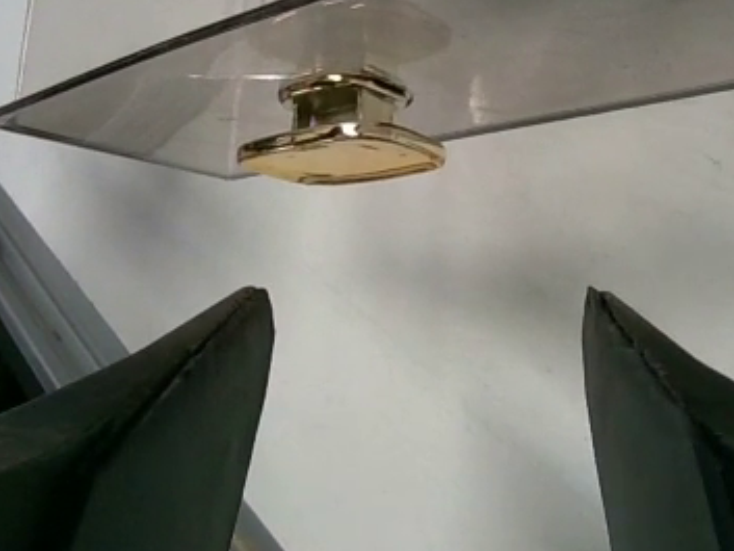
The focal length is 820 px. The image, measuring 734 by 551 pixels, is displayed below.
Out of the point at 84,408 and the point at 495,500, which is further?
the point at 495,500

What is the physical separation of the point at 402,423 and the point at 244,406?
0.506 ft

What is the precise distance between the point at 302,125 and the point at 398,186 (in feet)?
0.489

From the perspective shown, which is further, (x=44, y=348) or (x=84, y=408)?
(x=44, y=348)

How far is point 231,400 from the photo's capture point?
12.9 cm

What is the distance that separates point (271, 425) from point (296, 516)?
0.122ft

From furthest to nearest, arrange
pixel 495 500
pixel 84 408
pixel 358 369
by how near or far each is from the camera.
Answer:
pixel 358 369
pixel 495 500
pixel 84 408

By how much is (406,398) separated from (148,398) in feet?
0.639

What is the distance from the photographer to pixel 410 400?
28.5 cm

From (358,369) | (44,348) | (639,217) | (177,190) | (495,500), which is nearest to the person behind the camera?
(639,217)

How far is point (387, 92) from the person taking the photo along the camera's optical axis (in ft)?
0.517

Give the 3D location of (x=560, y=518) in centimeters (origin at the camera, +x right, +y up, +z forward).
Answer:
(5.7, -7.1, 23.9)

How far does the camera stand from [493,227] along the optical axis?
0.269 metres

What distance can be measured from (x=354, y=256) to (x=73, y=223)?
22.4cm

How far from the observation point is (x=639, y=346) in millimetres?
111

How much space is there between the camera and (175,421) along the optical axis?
10.6 centimetres

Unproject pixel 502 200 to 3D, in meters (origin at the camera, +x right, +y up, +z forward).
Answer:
(0.045, 0.025, 0.268)

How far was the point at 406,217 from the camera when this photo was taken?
0.297 metres

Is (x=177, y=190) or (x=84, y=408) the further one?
(x=177, y=190)

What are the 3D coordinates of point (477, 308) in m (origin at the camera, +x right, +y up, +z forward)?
(0.037, -0.011, 0.269)

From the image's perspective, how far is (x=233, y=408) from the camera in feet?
0.430

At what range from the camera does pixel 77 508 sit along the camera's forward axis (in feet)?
0.264

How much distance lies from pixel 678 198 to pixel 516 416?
0.084 metres
